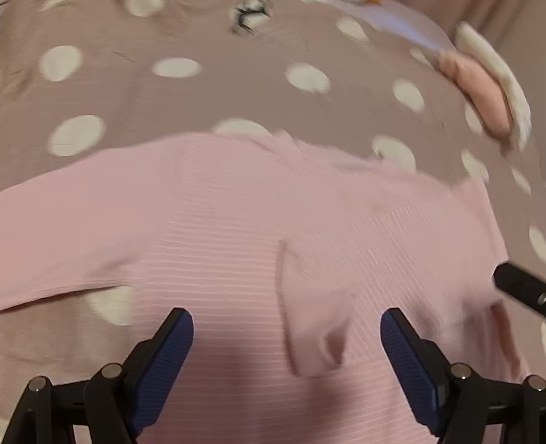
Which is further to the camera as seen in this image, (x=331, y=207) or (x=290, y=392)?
(x=331, y=207)

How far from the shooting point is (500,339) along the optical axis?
21.9 centimetres

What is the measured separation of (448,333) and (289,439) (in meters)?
0.17

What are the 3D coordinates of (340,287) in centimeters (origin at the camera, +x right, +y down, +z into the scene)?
(5.3, 5.1, 21.8)

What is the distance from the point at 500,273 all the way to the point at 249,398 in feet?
0.57

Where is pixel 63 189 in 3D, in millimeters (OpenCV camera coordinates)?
(-195, -33, 217)

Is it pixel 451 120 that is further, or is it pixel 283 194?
pixel 451 120

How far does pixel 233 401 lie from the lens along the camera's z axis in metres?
0.16

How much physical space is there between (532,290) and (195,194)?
10.00 inches

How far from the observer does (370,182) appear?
293 mm

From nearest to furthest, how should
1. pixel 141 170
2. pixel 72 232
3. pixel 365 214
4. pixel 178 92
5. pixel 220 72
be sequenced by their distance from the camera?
pixel 72 232, pixel 141 170, pixel 365 214, pixel 178 92, pixel 220 72

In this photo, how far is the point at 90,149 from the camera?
25.2 centimetres

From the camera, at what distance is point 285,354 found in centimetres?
18.2

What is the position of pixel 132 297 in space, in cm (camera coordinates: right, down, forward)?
(-10.0, 5.2, 18.2)

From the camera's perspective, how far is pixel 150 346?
0.259 feet

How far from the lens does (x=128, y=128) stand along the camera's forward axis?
10.96 inches

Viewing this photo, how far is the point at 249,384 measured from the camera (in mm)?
165

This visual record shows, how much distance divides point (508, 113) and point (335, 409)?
0.65m

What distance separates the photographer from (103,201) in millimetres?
220

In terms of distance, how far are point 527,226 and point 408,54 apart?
0.43m

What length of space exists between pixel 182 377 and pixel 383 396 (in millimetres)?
144

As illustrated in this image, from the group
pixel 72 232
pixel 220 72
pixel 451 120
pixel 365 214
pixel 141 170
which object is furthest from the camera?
pixel 451 120

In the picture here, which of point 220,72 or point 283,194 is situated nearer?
point 283,194
